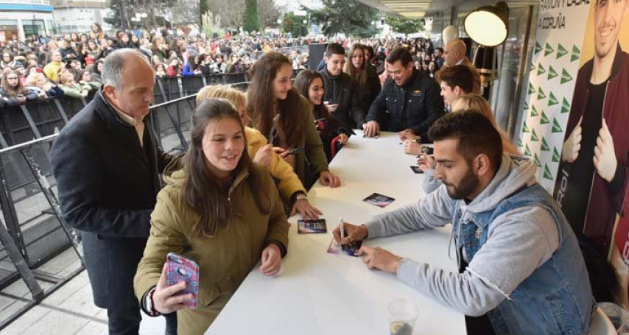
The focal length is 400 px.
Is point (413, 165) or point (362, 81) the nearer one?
point (413, 165)

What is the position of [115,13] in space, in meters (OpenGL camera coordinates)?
(-4.16, 3.21, -8.25)

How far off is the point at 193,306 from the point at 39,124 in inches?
251

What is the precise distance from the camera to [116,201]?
1712 mm

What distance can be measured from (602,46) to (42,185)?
418 centimetres

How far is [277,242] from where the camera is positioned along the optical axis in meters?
1.61

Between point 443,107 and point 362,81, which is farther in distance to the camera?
point 362,81

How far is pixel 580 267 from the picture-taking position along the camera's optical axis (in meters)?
1.38

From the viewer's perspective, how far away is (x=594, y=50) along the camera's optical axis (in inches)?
103

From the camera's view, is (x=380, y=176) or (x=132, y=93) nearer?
(x=132, y=93)

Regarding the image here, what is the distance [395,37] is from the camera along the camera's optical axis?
29.1 metres

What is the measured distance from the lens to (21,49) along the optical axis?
7328mm

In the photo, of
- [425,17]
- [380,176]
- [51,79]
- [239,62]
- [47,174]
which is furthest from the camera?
[425,17]

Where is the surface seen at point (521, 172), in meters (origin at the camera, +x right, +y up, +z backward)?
(0.70, -0.02, -1.35)

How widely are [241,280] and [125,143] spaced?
78 cm

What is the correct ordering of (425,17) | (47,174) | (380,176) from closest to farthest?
(380,176) < (47,174) < (425,17)

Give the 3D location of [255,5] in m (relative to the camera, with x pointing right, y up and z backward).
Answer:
(-2.10, 5.72, -14.03)

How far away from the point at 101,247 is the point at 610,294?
2542 mm

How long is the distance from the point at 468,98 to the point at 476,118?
1.06m

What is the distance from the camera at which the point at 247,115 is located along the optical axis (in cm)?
251

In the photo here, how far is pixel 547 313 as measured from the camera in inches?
53.6

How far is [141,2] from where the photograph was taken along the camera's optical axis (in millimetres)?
8395

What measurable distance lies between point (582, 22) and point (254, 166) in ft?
8.86
